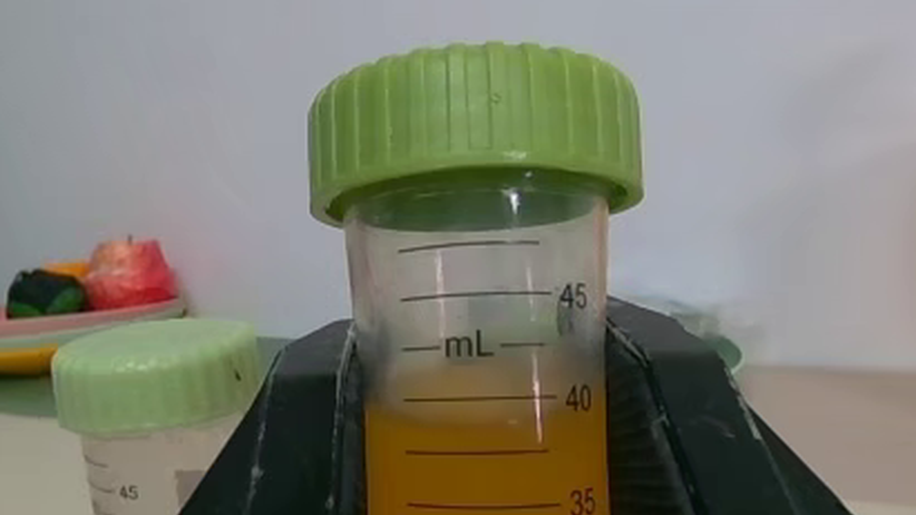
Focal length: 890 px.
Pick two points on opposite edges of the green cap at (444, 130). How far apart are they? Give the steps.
True size ~ 3.2 cm
Edges: (308, 136), (637, 123)
Size in pixels = sqrt((637 - 308)**2 + (136 - 123)**2) = 329 px
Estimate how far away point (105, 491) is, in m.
0.140
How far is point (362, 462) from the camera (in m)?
0.079
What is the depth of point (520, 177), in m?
0.079
